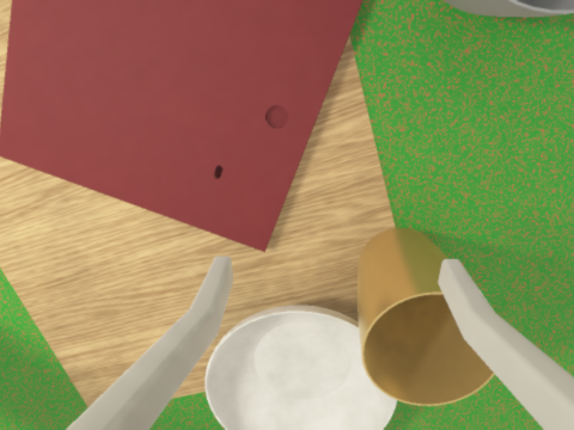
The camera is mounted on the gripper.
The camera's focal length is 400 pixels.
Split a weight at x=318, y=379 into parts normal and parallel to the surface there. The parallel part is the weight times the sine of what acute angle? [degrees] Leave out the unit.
0
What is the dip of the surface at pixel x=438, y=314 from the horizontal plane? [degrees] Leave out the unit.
85
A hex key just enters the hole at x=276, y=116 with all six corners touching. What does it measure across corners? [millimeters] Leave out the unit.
15
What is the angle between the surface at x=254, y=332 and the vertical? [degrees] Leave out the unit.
61
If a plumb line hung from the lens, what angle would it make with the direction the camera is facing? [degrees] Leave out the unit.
22
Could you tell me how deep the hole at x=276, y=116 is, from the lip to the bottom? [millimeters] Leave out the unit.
4
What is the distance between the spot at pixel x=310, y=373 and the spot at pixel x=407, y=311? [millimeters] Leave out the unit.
106
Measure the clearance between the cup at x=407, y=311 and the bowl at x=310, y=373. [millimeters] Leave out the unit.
10
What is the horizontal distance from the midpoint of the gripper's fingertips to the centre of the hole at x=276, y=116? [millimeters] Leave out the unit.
49
